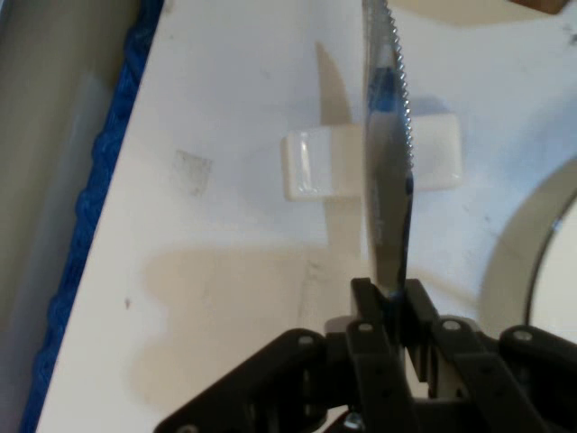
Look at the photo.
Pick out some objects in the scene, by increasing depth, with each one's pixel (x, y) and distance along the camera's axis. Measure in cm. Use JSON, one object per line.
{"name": "white round plate", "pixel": [553, 306], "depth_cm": 21.6}
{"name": "white rectangular block", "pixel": [322, 162], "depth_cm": 24.0}

